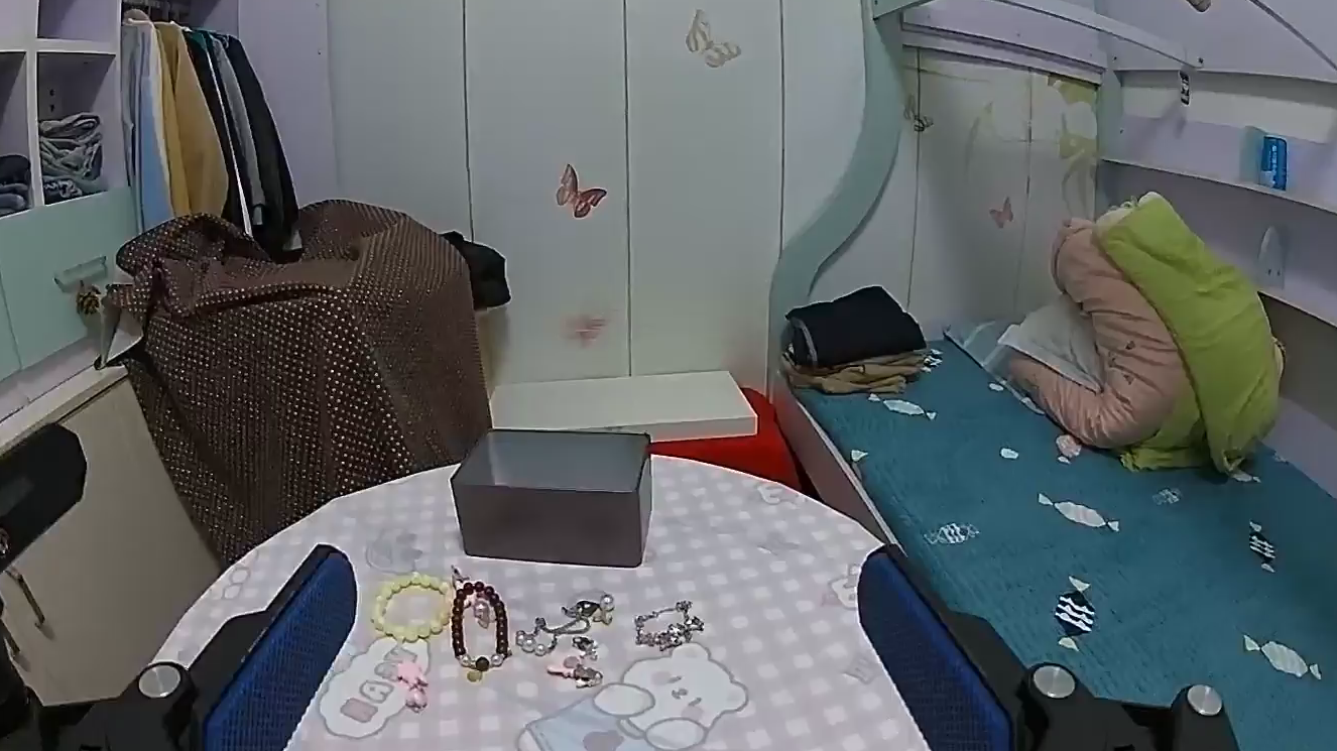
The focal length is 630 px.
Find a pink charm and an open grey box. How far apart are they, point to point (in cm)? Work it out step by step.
Pink charm: pixel (411, 676), depth ≈ 34.5 cm
Open grey box: pixel (552, 506), depth ≈ 44.4 cm
Difference across the image ≈ 12.5 cm
Depth difference = 44.4 - 34.5 = 9.9 cm
Straight-line distance = √(difference across the image² + depth difference²) = √(12.5² + 9.9²) = 15.9 cm
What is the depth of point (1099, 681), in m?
0.522
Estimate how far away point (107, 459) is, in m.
0.746
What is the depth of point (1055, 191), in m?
1.480
